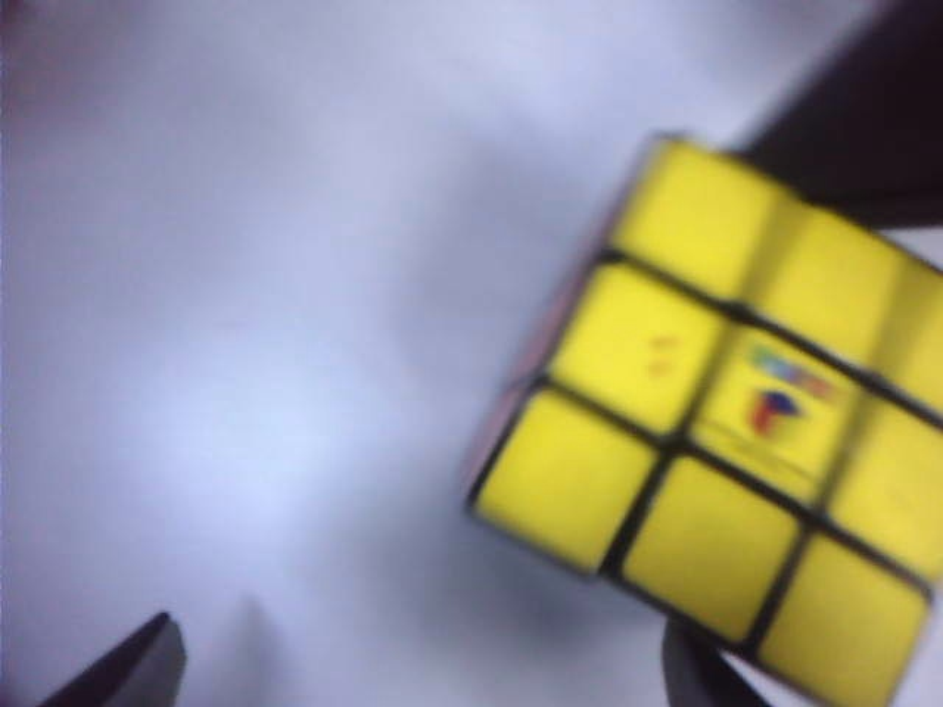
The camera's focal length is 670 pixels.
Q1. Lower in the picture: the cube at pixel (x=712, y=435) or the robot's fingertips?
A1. the robot's fingertips

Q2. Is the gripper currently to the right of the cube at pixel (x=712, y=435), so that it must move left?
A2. no

